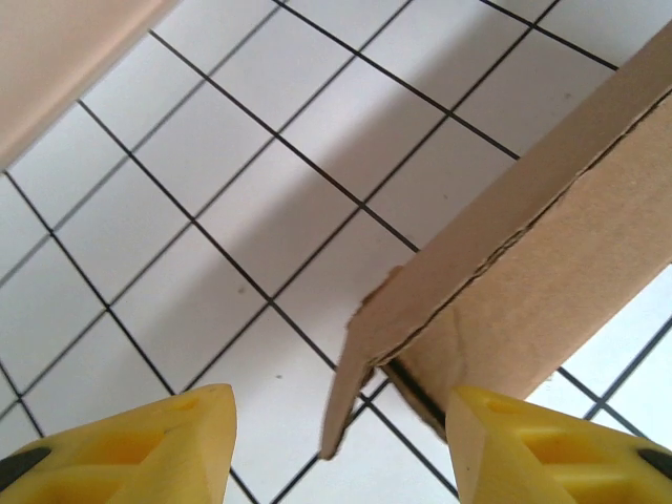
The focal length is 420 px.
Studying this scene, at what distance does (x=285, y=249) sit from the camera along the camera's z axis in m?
0.319

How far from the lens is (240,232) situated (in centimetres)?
33.1

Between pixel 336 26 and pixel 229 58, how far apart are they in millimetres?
103

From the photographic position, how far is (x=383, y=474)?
261 millimetres

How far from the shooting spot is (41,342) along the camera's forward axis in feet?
1.123

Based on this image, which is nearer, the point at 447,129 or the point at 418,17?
the point at 447,129

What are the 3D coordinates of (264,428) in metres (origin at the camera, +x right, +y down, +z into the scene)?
(-0.048, 0.120, 0.285)

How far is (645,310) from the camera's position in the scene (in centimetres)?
25.6

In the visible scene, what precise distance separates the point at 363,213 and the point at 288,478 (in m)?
0.191

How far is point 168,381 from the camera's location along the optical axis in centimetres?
30.9

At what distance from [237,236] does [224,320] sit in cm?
6.7

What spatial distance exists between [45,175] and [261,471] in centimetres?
33.7

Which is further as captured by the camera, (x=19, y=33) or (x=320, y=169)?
(x=19, y=33)

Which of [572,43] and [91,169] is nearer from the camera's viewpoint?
[572,43]

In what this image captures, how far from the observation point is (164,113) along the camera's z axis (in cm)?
38.2

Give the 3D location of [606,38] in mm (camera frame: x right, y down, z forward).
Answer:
(206, -164, 311)

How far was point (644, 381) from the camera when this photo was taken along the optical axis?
24.6cm
